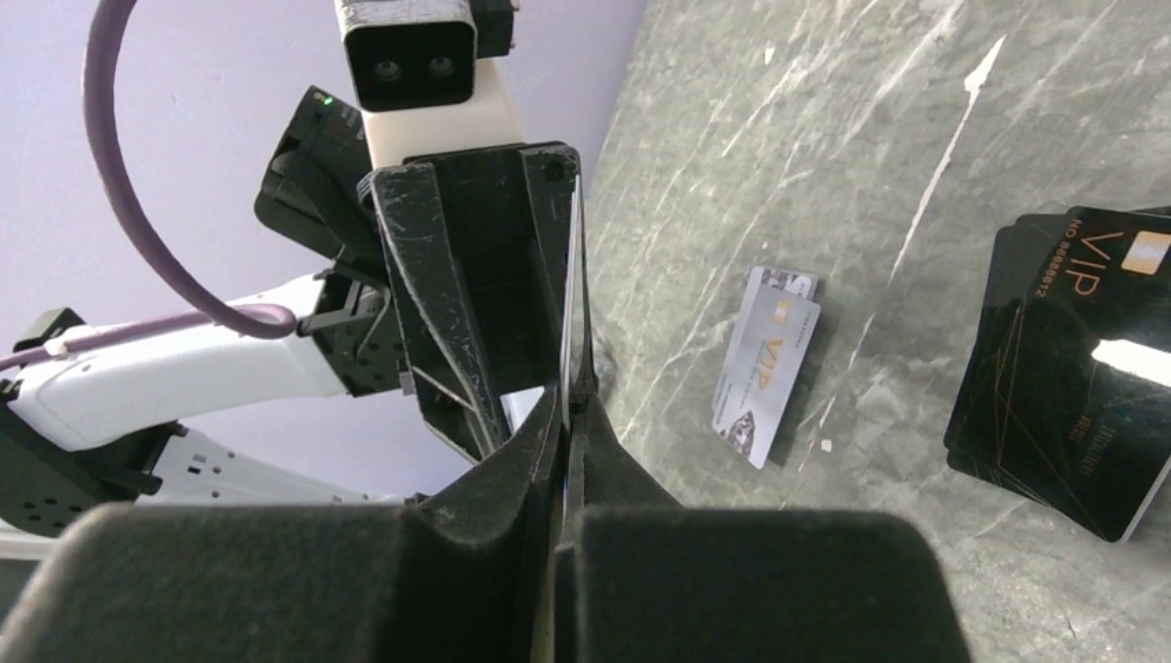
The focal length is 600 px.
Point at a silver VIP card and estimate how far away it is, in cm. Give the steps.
Pixel: (778, 311)
Edges: (738, 450), (791, 272)
Size in pixels = √((791 − 738)² + (450 − 272)²) = 186 px
Actual size ≈ 9.6 cm
Depth = focal length × actual size ÷ size in pixels = 600 × 9.6 ÷ 186 = 31.0 cm
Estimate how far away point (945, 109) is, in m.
0.245
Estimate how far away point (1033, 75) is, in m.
0.211
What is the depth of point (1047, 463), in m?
0.175
